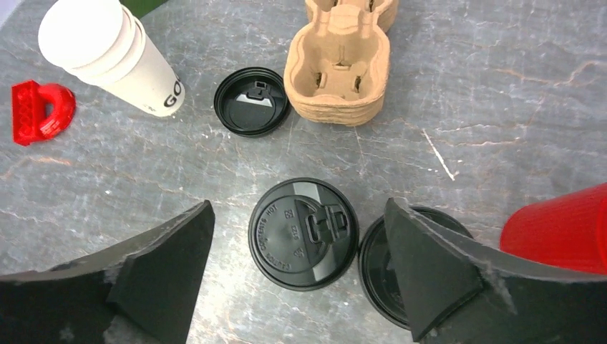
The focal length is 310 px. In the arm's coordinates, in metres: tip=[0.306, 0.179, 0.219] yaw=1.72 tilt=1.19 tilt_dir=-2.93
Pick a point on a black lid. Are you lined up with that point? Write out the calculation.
Black lid: pixel (304, 222)
Spot straight below the gripper: (318, 230)
Error right in the picture ~ -0.011 m
Error up in the picture ~ 0.006 m
Picture right, in the arm's axes = (cos(yaw), sin(yaw)) = (cos(1.72), sin(1.72)) = (-0.149, 0.989)
Picture up, in the arm's axes = (-sin(yaw), cos(yaw)) = (-0.989, -0.149)
Move = error right * picture right + error up * picture up = -0.011 * (-0.149, 0.989) + 0.006 * (-0.989, -0.149) = (-0.004, -0.012) m
New position = tip + move = (0.306, 0.179) + (-0.004, -0.012) = (0.302, 0.167) m
Length of the move = sqrt((-0.004)**2 + (-0.012)**2) = 0.013 m
Lined up (within 0.02 m)? 0.013 < 0.02, so yes
